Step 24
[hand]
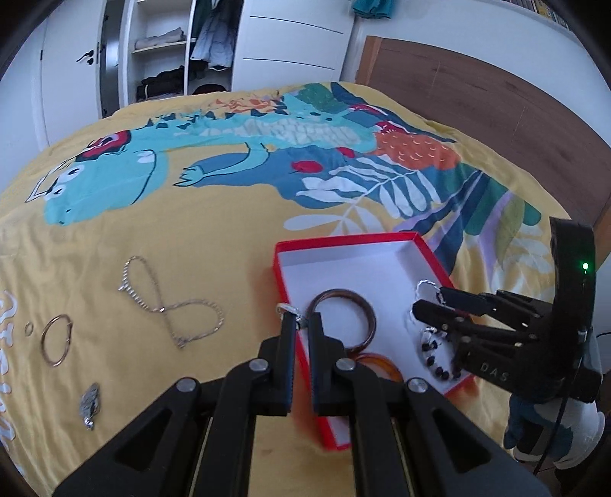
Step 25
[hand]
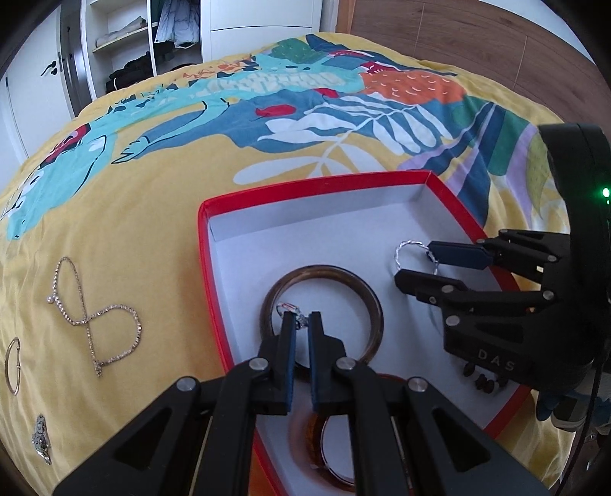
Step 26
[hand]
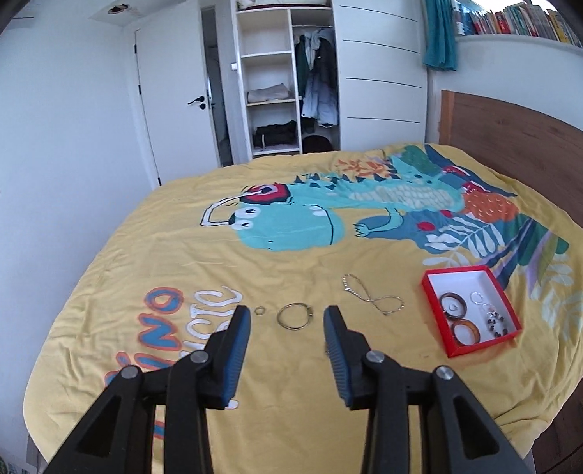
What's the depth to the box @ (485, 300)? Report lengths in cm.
41.7 centimeters
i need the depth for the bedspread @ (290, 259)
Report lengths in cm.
59.6 centimeters
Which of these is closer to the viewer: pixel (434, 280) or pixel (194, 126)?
pixel (434, 280)
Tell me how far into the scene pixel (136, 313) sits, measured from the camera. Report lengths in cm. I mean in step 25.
13.0 centimeters
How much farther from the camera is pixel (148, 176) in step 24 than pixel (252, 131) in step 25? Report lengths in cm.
9.4 centimeters
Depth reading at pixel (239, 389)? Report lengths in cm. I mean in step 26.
32.1 centimeters
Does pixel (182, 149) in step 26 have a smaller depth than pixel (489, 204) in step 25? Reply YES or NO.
NO
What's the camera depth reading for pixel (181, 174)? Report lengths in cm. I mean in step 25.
20.7 centimeters
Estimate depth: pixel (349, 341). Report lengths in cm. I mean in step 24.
22.3 centimeters
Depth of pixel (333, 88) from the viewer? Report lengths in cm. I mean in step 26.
143.7 centimeters
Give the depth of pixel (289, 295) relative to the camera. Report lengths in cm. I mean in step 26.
50.3 centimeters
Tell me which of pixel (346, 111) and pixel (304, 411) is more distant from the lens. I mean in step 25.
pixel (346, 111)
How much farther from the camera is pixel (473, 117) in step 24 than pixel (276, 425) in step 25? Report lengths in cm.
52.9 centimeters
